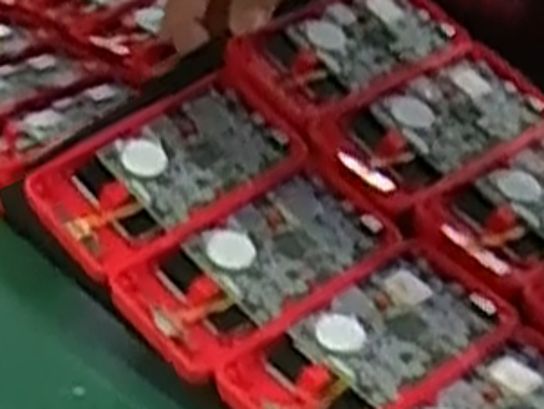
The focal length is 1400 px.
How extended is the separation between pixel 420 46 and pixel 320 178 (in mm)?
119

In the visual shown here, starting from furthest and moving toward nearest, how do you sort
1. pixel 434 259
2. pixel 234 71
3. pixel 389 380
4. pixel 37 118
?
pixel 37 118 > pixel 234 71 > pixel 434 259 > pixel 389 380

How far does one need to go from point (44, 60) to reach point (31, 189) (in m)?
0.332

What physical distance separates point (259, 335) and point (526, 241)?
142mm

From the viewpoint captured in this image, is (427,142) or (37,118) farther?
(37,118)

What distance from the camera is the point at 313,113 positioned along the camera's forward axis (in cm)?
69.4

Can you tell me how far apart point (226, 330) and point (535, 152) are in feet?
0.658

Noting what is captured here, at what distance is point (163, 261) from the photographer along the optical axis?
2.043ft

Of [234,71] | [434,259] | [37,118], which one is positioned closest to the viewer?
[434,259]

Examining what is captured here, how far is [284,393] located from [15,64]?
44.2 cm

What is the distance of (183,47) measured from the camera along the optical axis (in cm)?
74.8

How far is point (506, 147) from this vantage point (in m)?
0.706

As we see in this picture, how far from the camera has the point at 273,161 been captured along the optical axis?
2.188ft

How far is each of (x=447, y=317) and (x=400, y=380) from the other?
4.7cm

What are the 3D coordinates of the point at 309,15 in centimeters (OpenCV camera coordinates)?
(2.0, -10.2, 75.3)

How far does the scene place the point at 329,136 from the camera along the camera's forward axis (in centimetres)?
68.6

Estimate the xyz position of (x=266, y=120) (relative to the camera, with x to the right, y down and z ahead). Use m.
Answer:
(-0.003, -0.041, 0.684)

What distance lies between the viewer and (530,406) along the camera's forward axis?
1.887ft

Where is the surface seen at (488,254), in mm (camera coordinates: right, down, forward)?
(98, 23, 647)

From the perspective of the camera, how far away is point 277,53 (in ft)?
2.386

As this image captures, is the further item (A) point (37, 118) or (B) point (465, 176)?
(A) point (37, 118)

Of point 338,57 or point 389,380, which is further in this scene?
point 338,57

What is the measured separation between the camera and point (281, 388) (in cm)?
57.5
